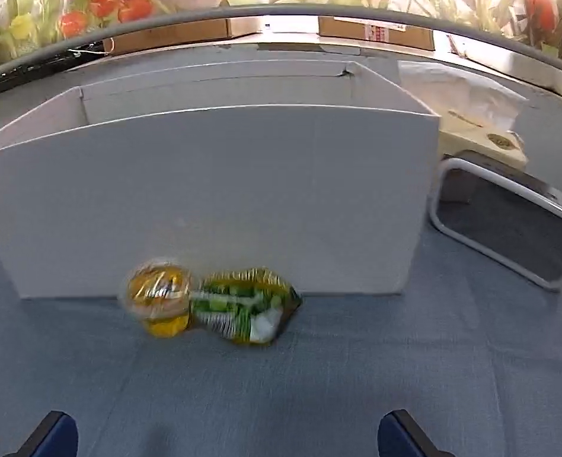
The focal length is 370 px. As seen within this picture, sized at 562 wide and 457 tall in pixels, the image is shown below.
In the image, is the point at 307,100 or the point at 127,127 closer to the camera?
the point at 127,127

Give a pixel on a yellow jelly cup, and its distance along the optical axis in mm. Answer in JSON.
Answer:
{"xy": [164, 302], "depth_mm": 184}

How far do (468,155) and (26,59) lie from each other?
0.624m

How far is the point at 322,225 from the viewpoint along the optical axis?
20.2 centimetres

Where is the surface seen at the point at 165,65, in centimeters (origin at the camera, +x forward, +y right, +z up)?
(50.5, -16.4, 25.9)

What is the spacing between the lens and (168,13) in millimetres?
438

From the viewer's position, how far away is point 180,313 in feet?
0.593

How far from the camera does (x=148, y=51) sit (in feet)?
1.719

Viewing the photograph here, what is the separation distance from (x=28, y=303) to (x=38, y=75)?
51.2cm

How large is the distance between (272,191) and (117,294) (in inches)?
5.01

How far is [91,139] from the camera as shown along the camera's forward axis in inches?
6.54

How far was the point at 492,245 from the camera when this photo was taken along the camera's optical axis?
0.266m

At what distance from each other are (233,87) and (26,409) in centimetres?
32.5

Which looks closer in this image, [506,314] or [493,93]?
[506,314]

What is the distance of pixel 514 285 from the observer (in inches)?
9.58

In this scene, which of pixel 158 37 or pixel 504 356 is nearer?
pixel 504 356

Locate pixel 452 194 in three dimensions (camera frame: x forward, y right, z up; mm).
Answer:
(278, 141, 33)

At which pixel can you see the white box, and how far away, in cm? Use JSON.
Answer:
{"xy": [207, 197], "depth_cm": 19.0}

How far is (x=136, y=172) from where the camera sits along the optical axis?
17.9 cm
